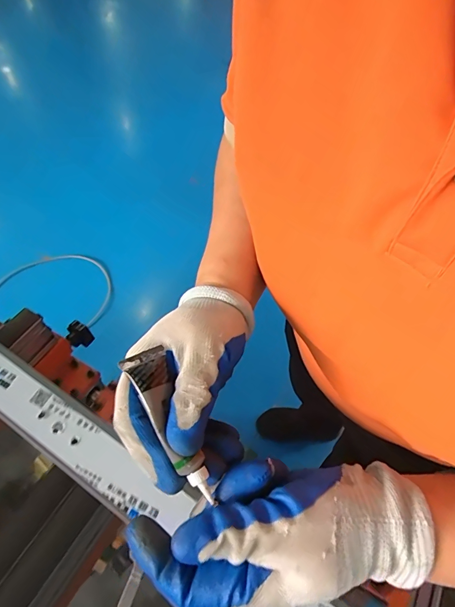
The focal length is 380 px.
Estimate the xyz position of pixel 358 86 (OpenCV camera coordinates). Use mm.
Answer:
(63, -104, 185)

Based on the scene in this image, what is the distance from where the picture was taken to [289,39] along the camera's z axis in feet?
0.66

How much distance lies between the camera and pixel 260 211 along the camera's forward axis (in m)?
0.26

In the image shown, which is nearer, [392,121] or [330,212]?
[392,121]

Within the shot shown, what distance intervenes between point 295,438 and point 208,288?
952mm

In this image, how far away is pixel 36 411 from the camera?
0.35 m

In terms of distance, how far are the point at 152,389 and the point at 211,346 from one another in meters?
0.04

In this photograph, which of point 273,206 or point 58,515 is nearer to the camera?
point 273,206

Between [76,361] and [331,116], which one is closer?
[331,116]

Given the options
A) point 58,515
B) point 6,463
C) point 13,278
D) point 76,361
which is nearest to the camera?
point 58,515

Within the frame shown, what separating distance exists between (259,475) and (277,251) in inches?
5.66

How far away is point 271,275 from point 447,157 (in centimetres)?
13.9

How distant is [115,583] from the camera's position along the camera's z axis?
65.3 centimetres

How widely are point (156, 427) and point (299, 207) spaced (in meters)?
0.16

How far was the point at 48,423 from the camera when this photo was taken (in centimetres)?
34.7

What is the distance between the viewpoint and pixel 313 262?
243 millimetres

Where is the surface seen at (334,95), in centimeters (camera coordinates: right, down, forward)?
(5.5, -10.6, 19.5)

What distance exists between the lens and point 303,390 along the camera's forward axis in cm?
113.9

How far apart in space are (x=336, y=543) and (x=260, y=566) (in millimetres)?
42

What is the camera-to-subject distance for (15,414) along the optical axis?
34.8 centimetres

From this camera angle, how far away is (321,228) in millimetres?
228

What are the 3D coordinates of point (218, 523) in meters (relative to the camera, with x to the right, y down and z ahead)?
(-0.005, 0.121, 0.207)

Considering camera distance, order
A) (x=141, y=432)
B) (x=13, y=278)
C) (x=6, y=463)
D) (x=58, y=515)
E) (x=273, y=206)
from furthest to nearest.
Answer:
1. (x=13, y=278)
2. (x=6, y=463)
3. (x=58, y=515)
4. (x=273, y=206)
5. (x=141, y=432)
